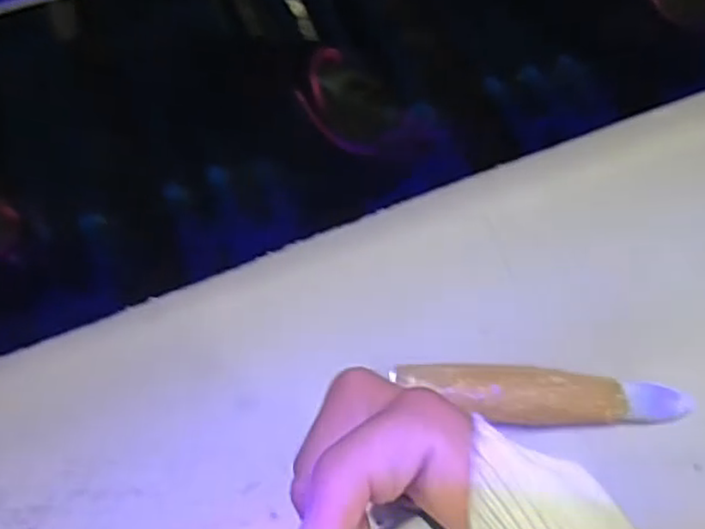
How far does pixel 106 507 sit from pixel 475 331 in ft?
0.748

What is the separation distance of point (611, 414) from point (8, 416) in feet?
1.109

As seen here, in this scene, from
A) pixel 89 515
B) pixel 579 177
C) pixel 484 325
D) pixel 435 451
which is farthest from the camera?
pixel 579 177

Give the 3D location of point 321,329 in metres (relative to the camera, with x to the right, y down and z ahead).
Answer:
(-0.018, 0.039, 0.407)

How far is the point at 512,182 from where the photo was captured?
445 mm

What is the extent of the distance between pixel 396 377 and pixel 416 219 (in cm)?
10.7

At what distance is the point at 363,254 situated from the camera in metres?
0.425

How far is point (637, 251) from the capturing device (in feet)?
1.427

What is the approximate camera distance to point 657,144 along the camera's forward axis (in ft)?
1.540

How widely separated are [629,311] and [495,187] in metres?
0.114

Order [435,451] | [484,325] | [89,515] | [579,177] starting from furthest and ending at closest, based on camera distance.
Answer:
1. [579,177]
2. [484,325]
3. [89,515]
4. [435,451]

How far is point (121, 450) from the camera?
37.8cm

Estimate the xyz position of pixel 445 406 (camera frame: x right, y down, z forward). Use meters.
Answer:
(0.023, 0.035, 0.167)

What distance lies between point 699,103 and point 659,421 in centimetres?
24.3

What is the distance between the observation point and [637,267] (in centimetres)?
43.0

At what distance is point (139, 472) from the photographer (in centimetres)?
37.4

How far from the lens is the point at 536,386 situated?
0.373 meters

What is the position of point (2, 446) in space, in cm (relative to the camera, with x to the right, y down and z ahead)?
(-19.3, 10.0, 37.8)

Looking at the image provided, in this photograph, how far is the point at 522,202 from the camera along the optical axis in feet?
1.442

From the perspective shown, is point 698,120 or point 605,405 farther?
point 698,120

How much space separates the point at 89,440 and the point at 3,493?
0.163 feet

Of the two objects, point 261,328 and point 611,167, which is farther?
point 611,167

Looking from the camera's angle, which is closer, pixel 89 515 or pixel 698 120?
pixel 89 515
